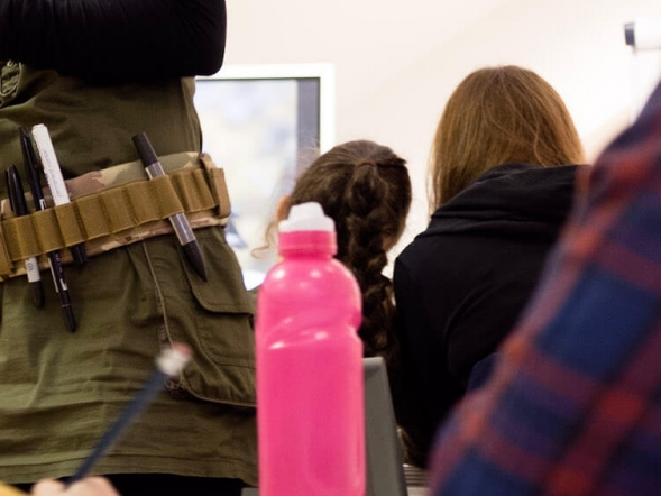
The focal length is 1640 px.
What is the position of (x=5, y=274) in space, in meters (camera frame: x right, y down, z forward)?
(-0.29, 0.02, 1.45)

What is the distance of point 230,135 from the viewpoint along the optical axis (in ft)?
15.0

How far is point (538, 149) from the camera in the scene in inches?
117

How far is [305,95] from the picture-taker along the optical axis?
4.62 m

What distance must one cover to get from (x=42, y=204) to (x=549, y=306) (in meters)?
0.90

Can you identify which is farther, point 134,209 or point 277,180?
point 277,180

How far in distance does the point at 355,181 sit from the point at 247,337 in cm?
164

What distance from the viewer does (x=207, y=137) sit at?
4.61 m

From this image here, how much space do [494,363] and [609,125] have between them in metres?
3.48

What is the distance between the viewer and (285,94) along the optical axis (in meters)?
4.62

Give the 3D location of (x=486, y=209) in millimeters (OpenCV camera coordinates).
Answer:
(242, -61, 2600)

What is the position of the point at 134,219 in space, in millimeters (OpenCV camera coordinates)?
(-175, -25, 1454)

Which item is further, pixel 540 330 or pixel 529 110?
pixel 529 110

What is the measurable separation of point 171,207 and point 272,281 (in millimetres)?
404

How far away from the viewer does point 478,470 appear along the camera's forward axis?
24.3 inches

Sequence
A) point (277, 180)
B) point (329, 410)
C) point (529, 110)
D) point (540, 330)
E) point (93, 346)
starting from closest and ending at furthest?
1. point (540, 330)
2. point (329, 410)
3. point (93, 346)
4. point (529, 110)
5. point (277, 180)

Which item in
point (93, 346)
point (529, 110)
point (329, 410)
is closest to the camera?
point (329, 410)

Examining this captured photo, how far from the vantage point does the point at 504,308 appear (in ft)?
8.22

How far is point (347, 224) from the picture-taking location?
3.09 m

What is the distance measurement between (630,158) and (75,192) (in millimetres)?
916

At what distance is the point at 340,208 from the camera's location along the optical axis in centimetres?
311

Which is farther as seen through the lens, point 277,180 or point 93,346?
point 277,180

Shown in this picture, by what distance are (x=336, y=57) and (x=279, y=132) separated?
0.60m
